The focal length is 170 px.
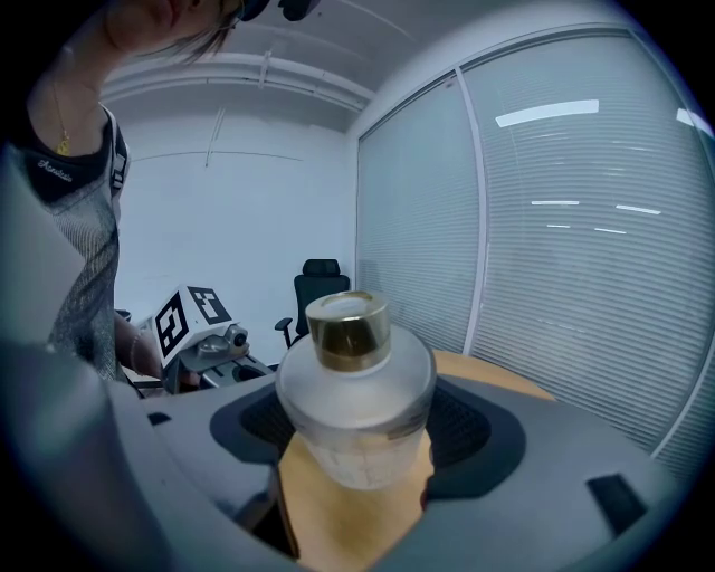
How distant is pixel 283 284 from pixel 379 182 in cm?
122.6

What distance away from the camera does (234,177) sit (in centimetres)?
113.1

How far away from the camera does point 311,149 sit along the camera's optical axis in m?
1.390

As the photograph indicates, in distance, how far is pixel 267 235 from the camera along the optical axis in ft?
4.529

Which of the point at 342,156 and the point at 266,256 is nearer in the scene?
the point at 266,256

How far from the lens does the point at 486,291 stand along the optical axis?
656mm

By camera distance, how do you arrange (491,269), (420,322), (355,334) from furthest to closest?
1. (420,322)
2. (491,269)
3. (355,334)

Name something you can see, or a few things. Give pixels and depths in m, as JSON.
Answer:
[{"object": "container", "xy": [355, 392], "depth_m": 0.059}]

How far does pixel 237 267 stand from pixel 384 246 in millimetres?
1278

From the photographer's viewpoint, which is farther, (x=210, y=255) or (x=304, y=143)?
(x=304, y=143)

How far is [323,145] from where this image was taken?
56.63 inches

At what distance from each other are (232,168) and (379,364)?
1.919 metres

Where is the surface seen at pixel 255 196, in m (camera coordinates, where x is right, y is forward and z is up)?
(-0.946, 1.260, 0.844)

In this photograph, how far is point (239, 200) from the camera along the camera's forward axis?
120.4 centimetres

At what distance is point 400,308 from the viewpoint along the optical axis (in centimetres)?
112.8

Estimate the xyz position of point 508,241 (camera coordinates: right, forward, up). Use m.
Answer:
(0.611, 0.553, 0.199)

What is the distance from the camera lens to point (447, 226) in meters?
0.785

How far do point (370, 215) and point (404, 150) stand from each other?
0.553 meters
